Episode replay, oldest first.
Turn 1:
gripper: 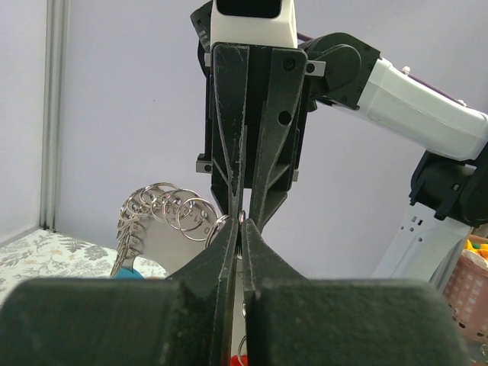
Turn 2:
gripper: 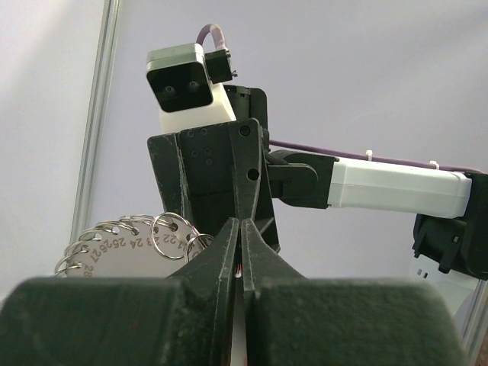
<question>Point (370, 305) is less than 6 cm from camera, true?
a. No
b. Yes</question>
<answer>b.</answer>
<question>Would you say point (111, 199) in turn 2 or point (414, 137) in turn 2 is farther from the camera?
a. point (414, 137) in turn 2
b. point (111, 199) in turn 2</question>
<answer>b.</answer>
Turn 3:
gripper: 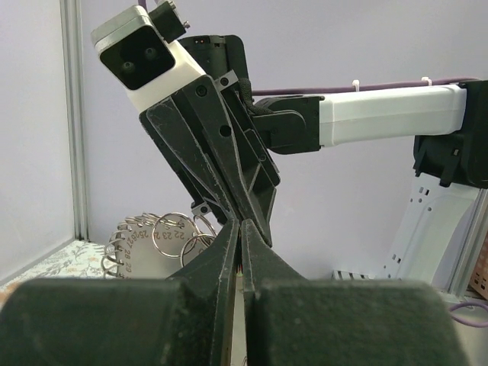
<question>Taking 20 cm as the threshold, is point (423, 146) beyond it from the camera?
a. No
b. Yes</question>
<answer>b.</answer>
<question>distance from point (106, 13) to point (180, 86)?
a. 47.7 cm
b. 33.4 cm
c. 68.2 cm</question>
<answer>c.</answer>
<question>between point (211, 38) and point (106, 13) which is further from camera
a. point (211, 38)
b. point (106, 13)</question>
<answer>b.</answer>
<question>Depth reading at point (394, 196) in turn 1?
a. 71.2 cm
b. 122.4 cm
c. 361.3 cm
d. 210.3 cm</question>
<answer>a.</answer>
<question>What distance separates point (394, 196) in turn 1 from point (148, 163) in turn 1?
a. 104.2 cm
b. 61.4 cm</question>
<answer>b.</answer>
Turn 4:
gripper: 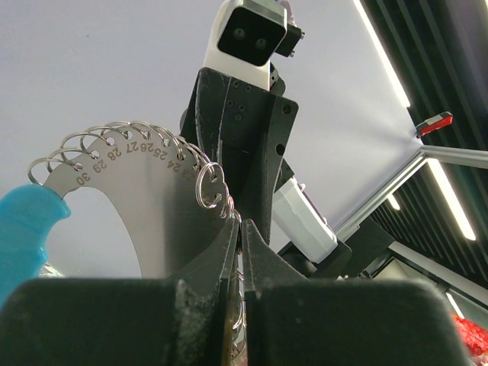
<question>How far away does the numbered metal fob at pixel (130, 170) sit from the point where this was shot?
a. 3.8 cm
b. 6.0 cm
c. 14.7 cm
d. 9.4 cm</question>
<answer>c.</answer>
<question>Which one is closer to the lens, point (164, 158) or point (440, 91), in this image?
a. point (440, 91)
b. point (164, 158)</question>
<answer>b.</answer>
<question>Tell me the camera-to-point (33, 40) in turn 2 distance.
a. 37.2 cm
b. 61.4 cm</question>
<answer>b.</answer>
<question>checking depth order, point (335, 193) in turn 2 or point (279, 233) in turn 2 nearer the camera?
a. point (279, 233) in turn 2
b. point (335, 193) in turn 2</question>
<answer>b.</answer>
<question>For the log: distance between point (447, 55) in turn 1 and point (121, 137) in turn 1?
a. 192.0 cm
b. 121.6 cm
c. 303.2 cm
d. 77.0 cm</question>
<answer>d.</answer>
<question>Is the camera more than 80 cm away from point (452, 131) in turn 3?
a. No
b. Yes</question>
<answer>a.</answer>
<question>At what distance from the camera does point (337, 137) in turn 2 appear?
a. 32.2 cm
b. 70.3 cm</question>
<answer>b.</answer>
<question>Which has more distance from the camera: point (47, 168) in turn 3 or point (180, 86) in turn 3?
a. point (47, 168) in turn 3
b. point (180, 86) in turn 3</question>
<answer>a.</answer>
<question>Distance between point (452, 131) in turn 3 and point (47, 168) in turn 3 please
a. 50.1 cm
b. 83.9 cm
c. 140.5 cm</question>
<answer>b.</answer>
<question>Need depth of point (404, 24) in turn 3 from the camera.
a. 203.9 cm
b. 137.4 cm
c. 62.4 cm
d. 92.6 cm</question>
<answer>c.</answer>
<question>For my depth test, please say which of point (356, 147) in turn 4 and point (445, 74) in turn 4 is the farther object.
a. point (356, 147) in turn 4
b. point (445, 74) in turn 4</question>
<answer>b.</answer>
